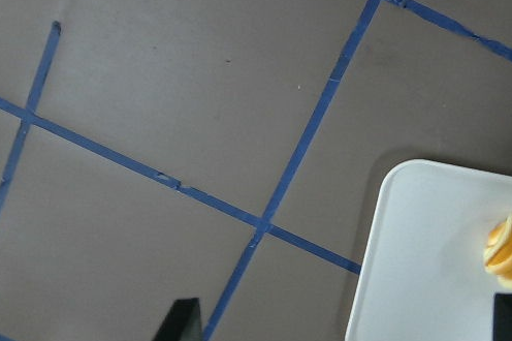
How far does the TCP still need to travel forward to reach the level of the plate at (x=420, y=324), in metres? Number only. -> 0.287
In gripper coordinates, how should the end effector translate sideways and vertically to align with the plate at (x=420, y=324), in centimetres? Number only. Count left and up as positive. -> (-9.3, -15.6)
